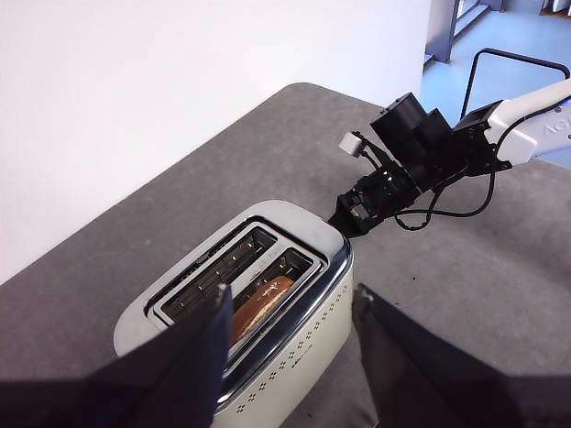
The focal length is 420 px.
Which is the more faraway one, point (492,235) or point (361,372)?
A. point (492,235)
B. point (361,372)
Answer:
A
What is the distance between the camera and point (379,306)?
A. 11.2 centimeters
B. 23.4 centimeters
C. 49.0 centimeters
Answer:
A
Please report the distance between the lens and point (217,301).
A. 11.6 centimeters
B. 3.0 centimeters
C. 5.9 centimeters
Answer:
A
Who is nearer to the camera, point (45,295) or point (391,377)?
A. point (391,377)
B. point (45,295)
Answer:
A
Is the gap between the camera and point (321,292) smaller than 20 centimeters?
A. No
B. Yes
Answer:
A
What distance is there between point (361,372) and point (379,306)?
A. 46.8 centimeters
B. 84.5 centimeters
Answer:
A
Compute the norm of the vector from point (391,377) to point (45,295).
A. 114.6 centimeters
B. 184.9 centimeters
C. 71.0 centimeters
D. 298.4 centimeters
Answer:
C
